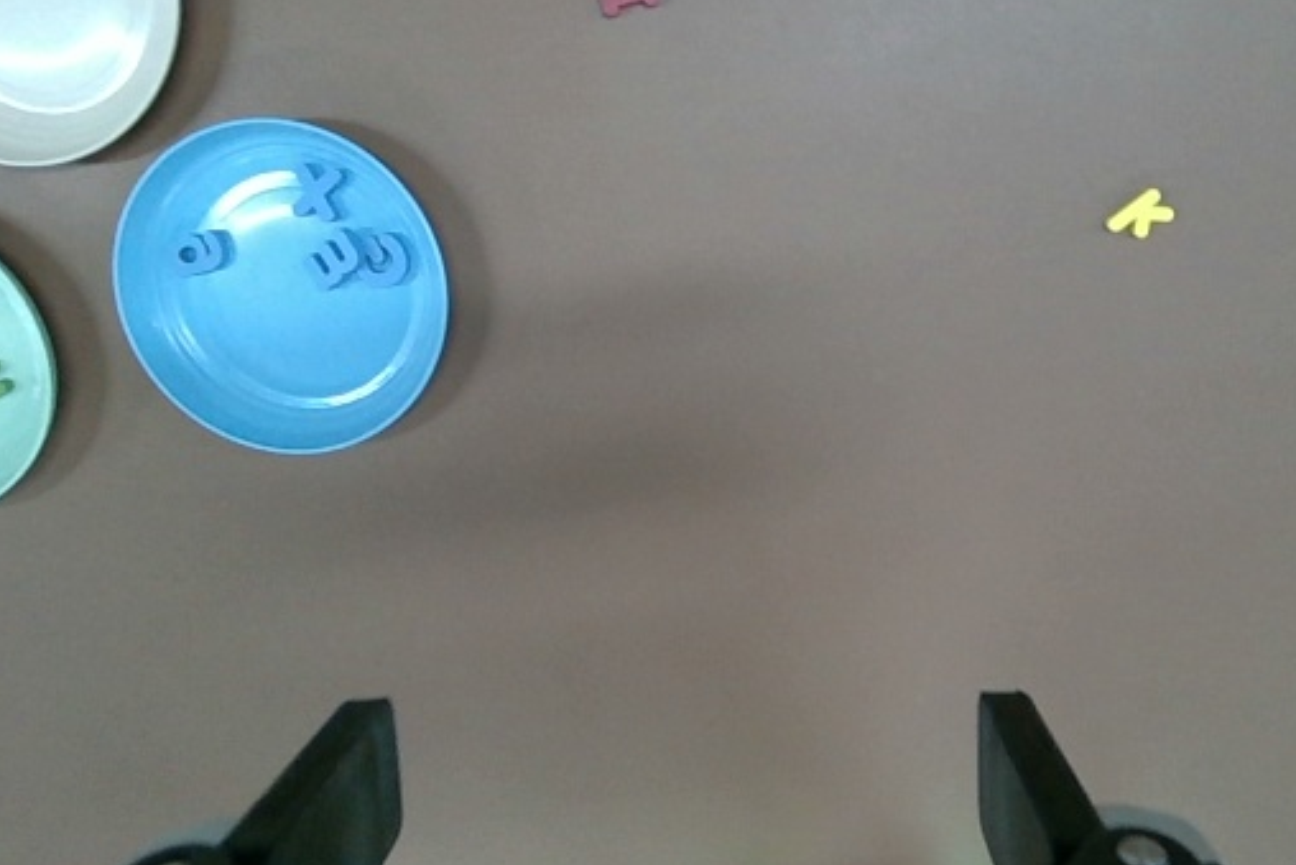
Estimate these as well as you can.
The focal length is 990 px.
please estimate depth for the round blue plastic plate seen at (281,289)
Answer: Approximately 23.2 inches
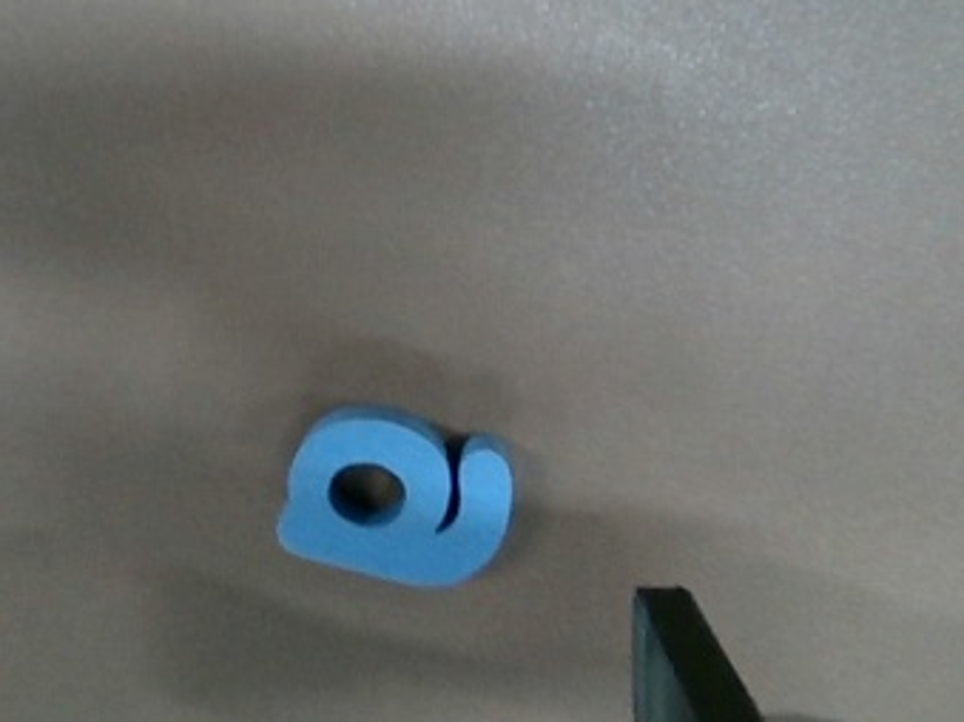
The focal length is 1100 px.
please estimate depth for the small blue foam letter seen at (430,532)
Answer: Approximately 6.4 inches
